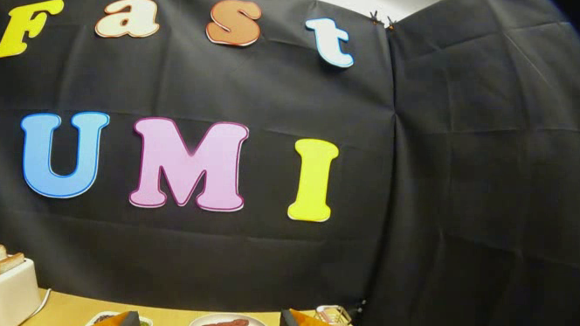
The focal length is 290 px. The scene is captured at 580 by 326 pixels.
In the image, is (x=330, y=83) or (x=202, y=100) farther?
(x=330, y=83)

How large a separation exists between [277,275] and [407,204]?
0.563 m

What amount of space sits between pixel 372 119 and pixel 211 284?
2.902 ft

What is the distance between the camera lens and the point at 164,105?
801mm

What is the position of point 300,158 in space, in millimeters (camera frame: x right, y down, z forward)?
(37, -17, 940)

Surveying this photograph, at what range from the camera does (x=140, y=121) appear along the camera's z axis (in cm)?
76.5

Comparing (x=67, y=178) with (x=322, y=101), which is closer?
(x=67, y=178)

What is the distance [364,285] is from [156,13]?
1389mm

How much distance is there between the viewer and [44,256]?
1.966 ft

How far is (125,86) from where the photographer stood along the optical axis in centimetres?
76.3

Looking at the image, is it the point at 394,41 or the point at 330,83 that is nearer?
the point at 330,83

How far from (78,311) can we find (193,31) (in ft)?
3.517

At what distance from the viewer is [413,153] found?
3.405ft

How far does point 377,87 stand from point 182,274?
107.1 centimetres

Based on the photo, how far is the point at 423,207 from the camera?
0.951 metres

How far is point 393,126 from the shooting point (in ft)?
3.656

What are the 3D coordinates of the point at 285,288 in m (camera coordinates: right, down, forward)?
(0.003, 0.473, 0.869)

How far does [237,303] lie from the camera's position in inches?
31.67

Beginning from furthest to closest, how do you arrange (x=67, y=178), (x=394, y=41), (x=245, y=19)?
(x=394, y=41)
(x=245, y=19)
(x=67, y=178)

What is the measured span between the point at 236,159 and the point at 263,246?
323 mm

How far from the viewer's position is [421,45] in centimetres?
103.5

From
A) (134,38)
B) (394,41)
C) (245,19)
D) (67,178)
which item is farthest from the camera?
(394,41)

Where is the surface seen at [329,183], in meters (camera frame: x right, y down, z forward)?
(0.137, 0.075, 0.967)
